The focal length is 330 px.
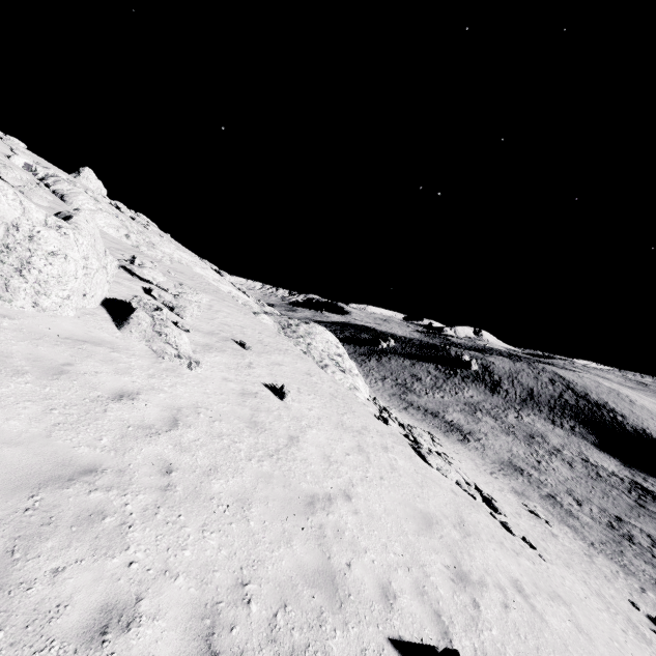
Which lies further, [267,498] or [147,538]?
[267,498]

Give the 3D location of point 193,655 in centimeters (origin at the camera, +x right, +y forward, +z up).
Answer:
(-139, 345, -340)

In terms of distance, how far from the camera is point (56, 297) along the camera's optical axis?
7714 millimetres

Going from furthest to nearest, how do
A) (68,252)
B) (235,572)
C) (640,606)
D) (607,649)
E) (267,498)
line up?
1. (640,606)
2. (607,649)
3. (68,252)
4. (267,498)
5. (235,572)

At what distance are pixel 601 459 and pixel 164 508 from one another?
2630 inches

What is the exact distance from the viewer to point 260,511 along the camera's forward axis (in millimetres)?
5820

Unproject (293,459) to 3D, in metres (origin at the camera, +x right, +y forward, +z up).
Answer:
(-0.82, 8.06, -3.21)

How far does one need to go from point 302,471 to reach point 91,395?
4.62 metres

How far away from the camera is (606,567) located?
2036 cm

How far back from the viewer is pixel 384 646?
4.67m

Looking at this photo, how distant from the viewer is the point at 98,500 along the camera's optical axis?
442cm

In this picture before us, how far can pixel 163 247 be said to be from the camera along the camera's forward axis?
24158 millimetres

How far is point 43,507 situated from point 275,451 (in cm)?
457

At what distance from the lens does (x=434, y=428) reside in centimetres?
4570

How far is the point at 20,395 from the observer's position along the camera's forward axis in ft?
17.3

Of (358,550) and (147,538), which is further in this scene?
(358,550)

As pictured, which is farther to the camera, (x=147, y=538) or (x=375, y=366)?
(x=375, y=366)

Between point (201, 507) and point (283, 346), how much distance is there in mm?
13285

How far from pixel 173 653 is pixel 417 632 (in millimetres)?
3800

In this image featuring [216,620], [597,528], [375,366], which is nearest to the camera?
[216,620]

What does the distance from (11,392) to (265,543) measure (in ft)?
15.2

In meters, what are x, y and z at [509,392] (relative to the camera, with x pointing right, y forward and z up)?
(39.95, 72.72, -14.23)

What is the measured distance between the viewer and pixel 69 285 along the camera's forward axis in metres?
7.84
